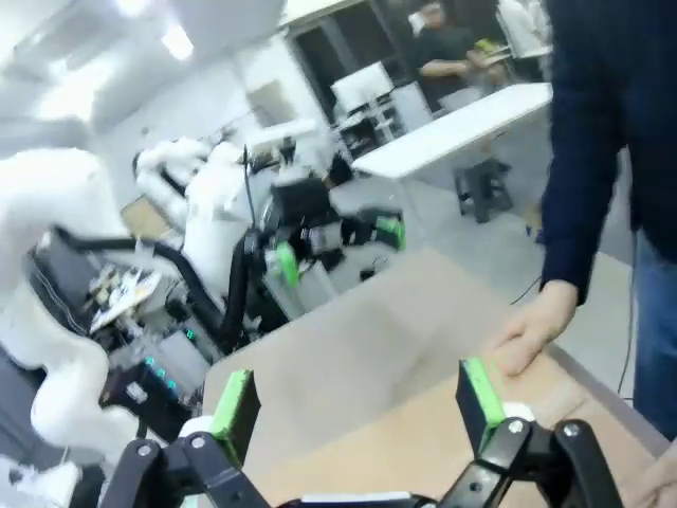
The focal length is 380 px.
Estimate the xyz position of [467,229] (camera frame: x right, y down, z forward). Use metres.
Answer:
(0.877, -0.235, 2.523)

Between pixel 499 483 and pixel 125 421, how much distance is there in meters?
0.734

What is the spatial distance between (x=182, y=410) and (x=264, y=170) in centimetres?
209.8

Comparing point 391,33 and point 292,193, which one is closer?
point 292,193

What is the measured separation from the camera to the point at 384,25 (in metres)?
4.288

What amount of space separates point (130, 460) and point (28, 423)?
10.210 feet

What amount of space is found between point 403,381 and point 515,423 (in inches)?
18.75

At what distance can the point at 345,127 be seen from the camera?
4.110m

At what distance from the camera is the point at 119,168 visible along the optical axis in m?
3.983

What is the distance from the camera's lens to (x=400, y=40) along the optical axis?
440.0 centimetres

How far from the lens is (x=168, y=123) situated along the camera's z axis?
13.154 ft

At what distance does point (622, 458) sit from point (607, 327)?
1.463 meters

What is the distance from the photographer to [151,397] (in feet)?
6.081

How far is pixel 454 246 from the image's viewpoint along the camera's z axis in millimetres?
2428

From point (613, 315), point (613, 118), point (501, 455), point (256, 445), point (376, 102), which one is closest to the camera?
point (501, 455)

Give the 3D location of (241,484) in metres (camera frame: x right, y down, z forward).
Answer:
(-0.024, 0.054, 0.080)

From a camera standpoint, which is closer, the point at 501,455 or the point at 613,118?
the point at 501,455

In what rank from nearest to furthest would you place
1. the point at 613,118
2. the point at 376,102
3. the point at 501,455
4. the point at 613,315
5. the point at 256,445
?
the point at 501,455 → the point at 613,118 → the point at 256,445 → the point at 613,315 → the point at 376,102

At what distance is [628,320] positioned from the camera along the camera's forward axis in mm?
1291

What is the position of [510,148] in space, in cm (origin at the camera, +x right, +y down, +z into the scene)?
(163.5, -109.7, 329.6)

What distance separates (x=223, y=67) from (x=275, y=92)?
0.717 m

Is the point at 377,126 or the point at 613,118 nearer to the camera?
the point at 613,118

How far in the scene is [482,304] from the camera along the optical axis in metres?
0.607
